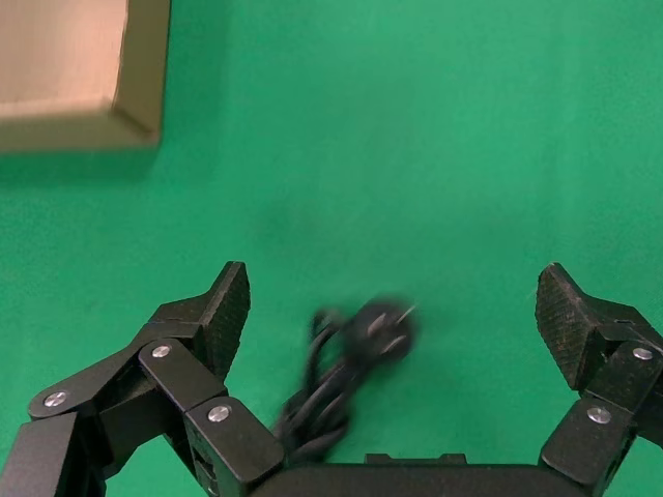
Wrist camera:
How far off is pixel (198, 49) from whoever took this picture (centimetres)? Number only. 33.1
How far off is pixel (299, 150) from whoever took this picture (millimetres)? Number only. 304
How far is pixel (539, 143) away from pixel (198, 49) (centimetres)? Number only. 24.5
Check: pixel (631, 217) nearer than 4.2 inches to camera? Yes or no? no
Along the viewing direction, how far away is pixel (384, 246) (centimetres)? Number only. 28.4
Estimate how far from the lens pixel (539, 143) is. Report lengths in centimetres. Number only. 27.5
